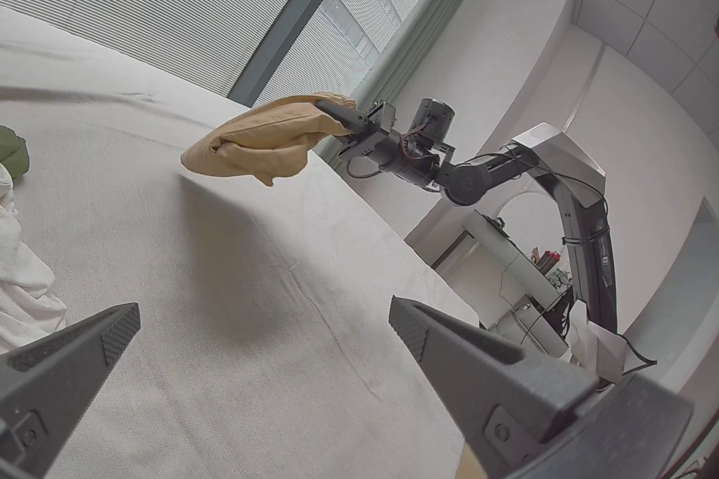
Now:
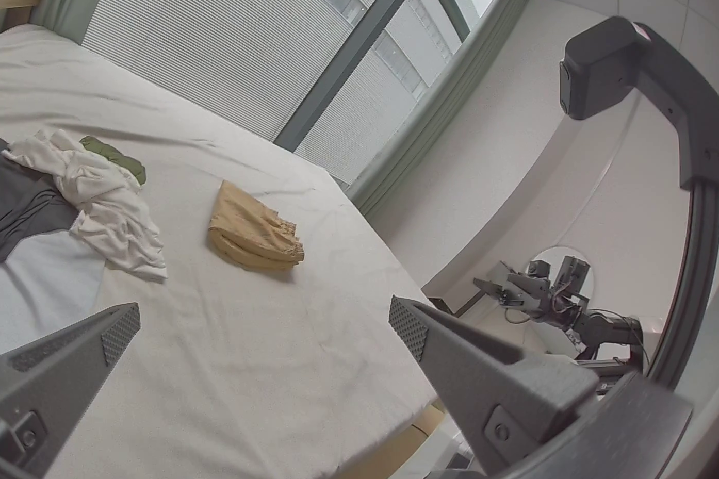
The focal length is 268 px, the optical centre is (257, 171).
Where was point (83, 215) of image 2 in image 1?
out of view
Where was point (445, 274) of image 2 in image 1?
[422, 227]
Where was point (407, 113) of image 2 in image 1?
[373, 59]
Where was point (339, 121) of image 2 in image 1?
[302, 70]
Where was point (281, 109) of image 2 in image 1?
[234, 57]
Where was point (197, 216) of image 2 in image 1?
[134, 218]
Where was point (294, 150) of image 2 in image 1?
[252, 105]
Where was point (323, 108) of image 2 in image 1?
[284, 54]
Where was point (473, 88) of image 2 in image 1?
[439, 33]
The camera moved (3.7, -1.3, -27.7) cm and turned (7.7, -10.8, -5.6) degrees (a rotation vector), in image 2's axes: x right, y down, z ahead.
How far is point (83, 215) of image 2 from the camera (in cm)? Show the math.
Match in image 1: out of view, so can't triangulate
Depth ~ 36.8 cm
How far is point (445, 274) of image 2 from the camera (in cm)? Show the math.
Match in image 1: (422, 227)
Lens distortion: too large to triangulate
Depth ~ 178.2 cm
